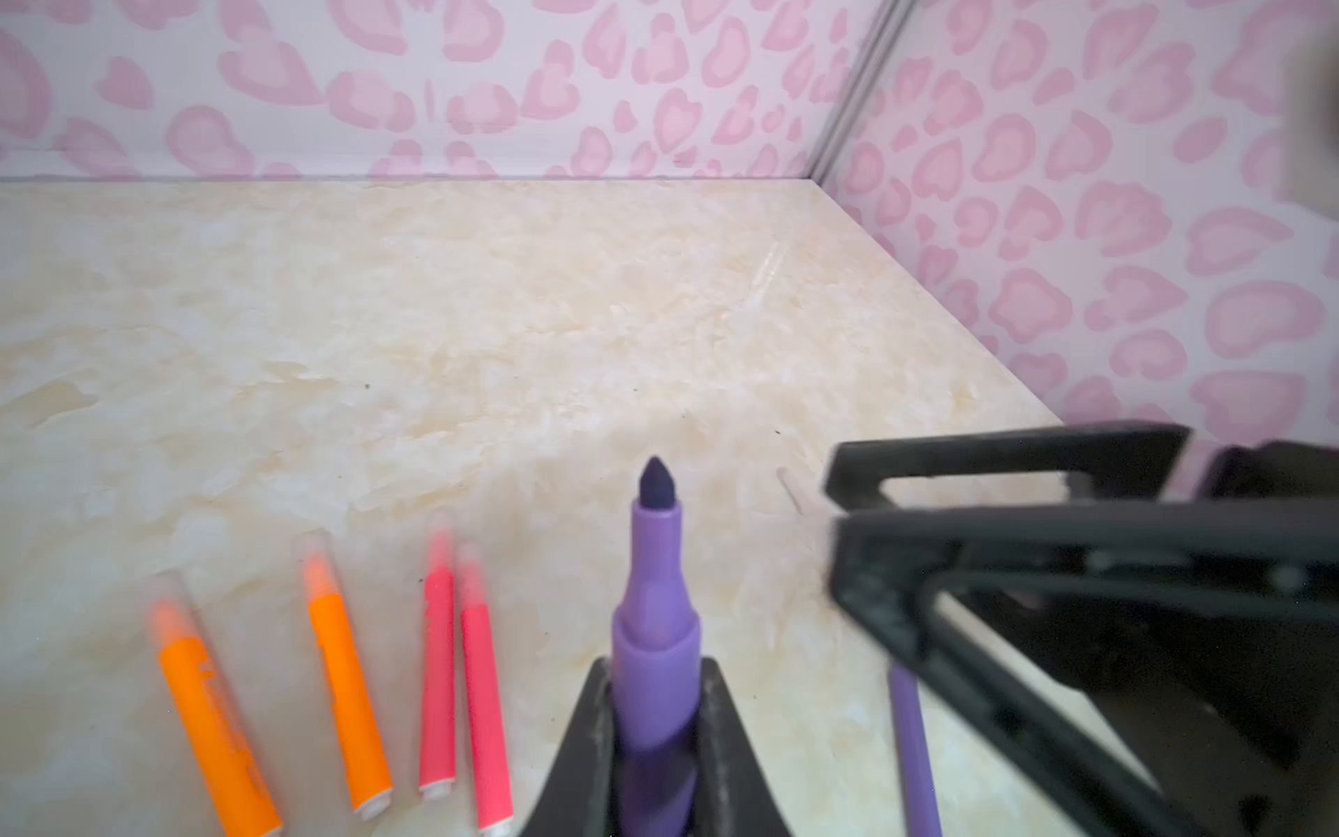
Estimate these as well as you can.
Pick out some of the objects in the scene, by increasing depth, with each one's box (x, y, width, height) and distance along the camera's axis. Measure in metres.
orange marker: [149, 575, 134, 262], 0.193 m
orange marker: [297, 530, 95, 290], 0.209 m
pink marker: [419, 511, 37, 288], 0.219 m
pink marker: [459, 543, 54, 294], 0.221 m

